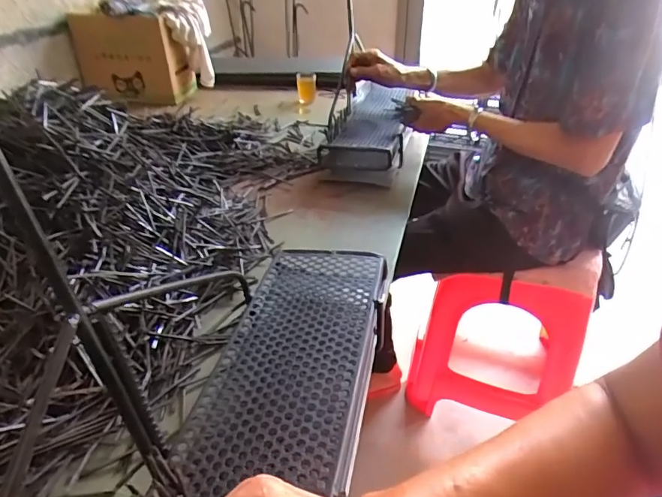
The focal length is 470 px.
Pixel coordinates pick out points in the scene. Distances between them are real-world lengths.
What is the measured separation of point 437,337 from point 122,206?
0.77 m

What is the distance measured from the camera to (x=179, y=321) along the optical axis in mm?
601

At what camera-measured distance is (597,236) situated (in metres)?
0.90

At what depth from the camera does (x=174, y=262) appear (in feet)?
2.16

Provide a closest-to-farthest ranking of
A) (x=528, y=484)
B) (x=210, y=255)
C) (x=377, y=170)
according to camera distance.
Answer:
(x=528, y=484) < (x=210, y=255) < (x=377, y=170)

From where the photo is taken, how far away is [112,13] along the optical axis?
4.286 ft

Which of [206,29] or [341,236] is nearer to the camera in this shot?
[341,236]

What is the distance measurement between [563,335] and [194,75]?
4.245ft

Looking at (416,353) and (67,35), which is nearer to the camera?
(416,353)

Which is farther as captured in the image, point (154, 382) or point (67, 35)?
point (67, 35)

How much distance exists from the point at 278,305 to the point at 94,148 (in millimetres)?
398

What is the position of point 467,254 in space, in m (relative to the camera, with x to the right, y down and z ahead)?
(0.269, 0.011, 0.918)

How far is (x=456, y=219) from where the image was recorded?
36.37 inches

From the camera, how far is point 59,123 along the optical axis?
2.196 feet

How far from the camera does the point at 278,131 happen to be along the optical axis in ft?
4.03

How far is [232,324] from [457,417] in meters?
0.79

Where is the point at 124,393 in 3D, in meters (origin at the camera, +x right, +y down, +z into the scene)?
(-0.145, 0.101, 0.327)

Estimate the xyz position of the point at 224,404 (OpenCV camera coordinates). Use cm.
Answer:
(-9.5, 13.9, 41.4)

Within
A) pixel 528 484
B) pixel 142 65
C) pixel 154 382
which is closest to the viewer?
pixel 528 484

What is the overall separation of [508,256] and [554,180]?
0.540ft

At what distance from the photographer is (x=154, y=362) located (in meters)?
0.55

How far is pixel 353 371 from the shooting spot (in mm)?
435

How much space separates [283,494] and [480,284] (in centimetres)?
80.2
